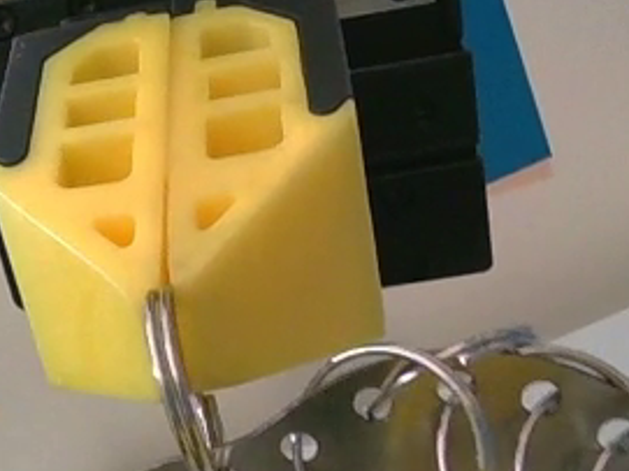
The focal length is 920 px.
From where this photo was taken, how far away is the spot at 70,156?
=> The camera is 120 mm from the spot at 70,156.
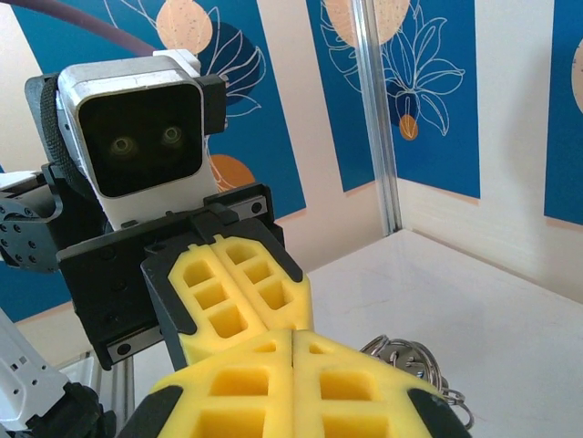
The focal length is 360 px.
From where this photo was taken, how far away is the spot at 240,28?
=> The camera is 711 mm from the spot at 240,28.
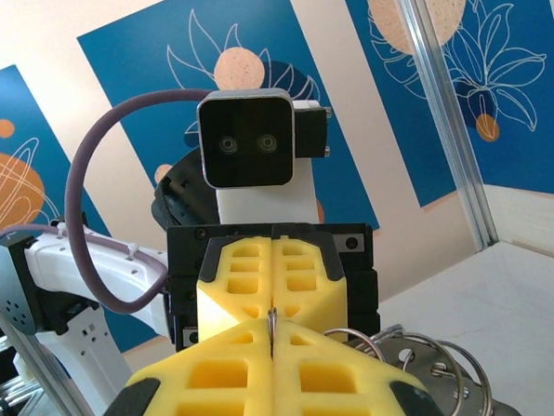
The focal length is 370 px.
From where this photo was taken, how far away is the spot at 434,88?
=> The camera is 792 mm from the spot at 434,88.
